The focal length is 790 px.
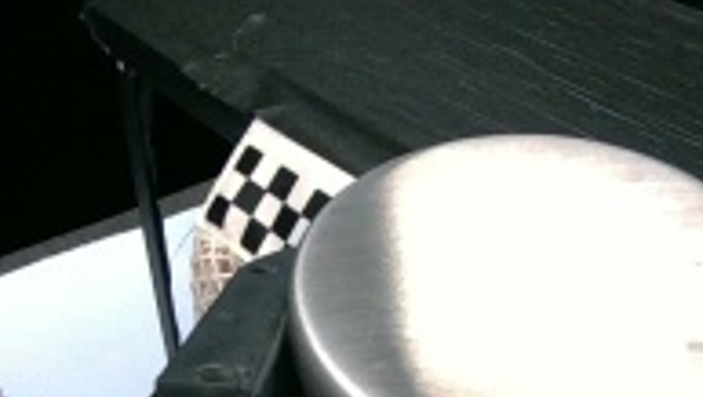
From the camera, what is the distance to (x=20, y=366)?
0.45 metres

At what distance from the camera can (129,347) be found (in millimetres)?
462

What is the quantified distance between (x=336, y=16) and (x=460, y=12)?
4.8cm

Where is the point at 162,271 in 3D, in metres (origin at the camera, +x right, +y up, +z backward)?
(-0.079, -0.032, -0.347)

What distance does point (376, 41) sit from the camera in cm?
27.7

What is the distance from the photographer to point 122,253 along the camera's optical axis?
1.757 ft

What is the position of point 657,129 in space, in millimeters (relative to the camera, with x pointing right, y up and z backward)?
(91, 21, -229)

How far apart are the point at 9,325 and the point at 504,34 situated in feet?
1.13

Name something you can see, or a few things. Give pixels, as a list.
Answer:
- brushed steel lid (548, 347)

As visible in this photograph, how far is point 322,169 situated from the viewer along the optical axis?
208 millimetres

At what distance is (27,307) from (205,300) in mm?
320

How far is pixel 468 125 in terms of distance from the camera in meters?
0.23

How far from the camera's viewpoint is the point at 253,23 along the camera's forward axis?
0.29 metres

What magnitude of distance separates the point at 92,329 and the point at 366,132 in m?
0.31

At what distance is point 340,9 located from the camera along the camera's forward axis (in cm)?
30.2
